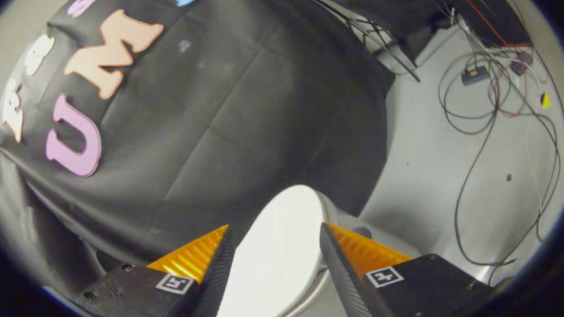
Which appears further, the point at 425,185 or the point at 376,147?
the point at 376,147

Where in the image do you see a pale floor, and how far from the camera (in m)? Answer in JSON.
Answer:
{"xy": [427, 169], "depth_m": 0.457}

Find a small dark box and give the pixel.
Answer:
[474, 74]

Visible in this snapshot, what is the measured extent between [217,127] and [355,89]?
1.680 ft

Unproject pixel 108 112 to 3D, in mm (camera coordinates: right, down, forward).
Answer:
(-641, -166, 536)

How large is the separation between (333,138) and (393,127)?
9.99 inches

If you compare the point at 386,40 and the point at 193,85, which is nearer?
the point at 193,85

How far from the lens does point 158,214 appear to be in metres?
0.636

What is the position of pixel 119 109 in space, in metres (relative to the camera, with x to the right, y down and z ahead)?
(-0.583, -0.178, 0.544)

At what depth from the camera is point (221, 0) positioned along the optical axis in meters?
0.524

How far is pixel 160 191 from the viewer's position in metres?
0.622

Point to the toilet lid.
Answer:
[273, 265]

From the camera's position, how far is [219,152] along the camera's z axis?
629 millimetres

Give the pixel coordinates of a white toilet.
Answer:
[312,310]

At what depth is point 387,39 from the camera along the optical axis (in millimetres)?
859

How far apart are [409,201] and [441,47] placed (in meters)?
0.706

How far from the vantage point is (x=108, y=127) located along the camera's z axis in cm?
54.8

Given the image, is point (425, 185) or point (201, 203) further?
point (201, 203)

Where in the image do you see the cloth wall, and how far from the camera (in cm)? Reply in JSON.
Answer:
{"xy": [222, 105], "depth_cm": 60.7}

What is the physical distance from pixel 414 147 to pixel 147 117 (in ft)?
2.853

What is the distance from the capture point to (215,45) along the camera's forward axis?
1.858 ft

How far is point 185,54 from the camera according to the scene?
0.554 metres
